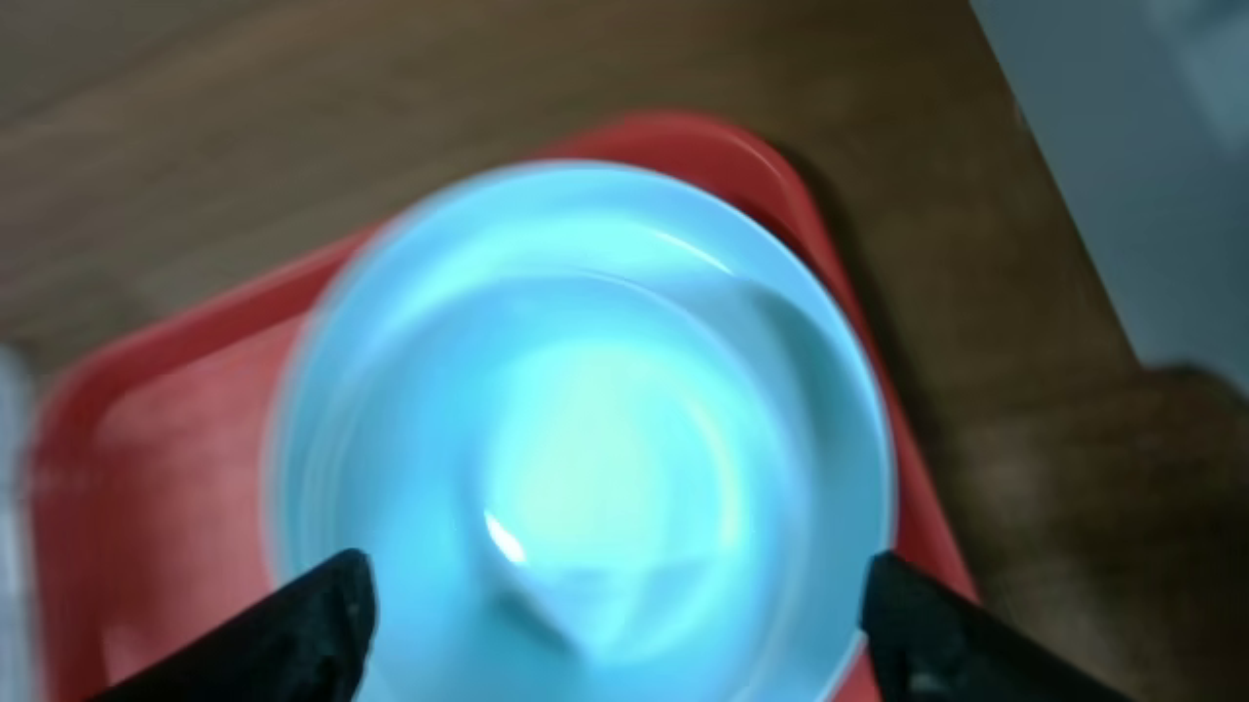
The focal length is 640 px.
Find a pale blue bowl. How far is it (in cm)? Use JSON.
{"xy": [582, 429], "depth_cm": 19.7}
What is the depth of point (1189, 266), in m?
0.169
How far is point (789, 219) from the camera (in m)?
0.182
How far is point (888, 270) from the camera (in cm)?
18.8
